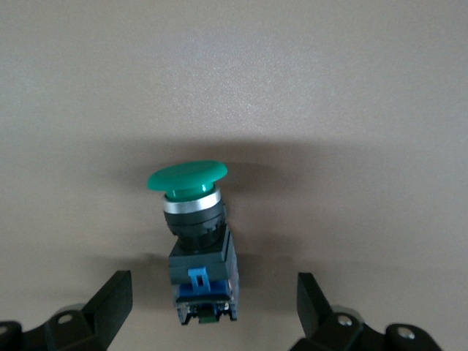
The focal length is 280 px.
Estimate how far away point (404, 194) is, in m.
0.158
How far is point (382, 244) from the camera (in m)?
0.164
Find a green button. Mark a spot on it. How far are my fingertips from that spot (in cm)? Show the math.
Where the fingertips would meet: pixel (217, 279), depth ≈ 16.4 cm
Green button: pixel (186, 182), depth ≈ 12.8 cm
Forward = object depth - fingertip depth = 12.8 - 16.4 = -3.6 cm
Right of the fingertips ≈ -1.2 cm
Down from the fingertips ≈ -5.7 cm
Distance = sqrt(forward^2 + right^2 + down^2) = sqrt((-3.6)^2 + (-1.2)^2 + (-5.7)^2) = 6.8 cm
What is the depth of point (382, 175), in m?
0.157
